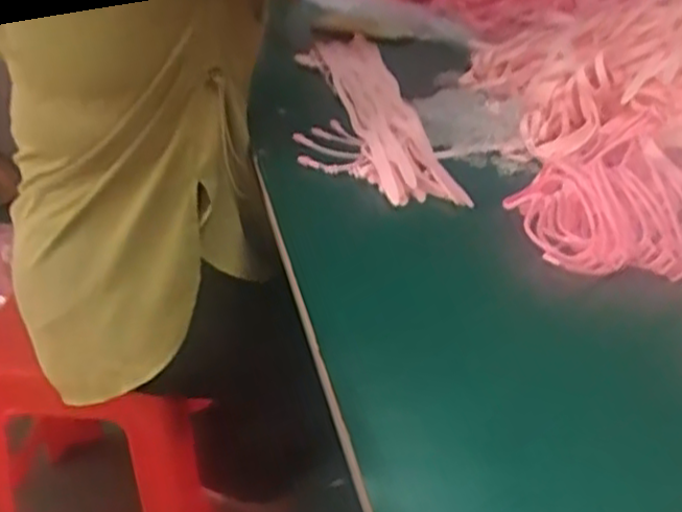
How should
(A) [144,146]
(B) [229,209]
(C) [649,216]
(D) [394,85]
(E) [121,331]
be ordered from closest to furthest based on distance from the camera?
1. (C) [649,216]
2. (A) [144,146]
3. (B) [229,209]
4. (D) [394,85]
5. (E) [121,331]

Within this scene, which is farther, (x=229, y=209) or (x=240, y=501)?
(x=240, y=501)

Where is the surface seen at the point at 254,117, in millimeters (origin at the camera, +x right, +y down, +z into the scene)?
(-94, -150, 834)

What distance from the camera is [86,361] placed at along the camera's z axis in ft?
3.92

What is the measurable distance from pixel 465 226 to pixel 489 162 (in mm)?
145

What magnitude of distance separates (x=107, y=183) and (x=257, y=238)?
255 millimetres

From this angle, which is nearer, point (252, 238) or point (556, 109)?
point (556, 109)

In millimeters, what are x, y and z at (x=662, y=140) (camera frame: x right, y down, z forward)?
(345, -124, 806)

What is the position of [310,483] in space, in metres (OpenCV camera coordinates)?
(-0.046, 0.348, 1.175)

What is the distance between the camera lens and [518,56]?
1.00 meters

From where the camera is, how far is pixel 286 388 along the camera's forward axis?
1071 millimetres

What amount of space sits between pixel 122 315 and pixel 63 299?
0.08 metres

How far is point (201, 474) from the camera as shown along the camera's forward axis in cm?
111.9

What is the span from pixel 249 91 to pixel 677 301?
545 mm

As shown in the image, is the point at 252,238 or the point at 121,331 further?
the point at 121,331

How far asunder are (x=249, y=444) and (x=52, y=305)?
1.098 feet

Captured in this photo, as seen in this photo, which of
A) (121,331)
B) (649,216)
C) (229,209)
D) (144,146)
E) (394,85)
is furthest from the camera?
(121,331)

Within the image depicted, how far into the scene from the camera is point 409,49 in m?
1.15

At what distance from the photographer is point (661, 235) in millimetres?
653

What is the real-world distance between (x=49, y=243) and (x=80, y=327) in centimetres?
23.1

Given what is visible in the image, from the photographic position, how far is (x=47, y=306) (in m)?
1.08

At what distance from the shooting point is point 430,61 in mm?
1119

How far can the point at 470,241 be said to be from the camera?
0.72 meters
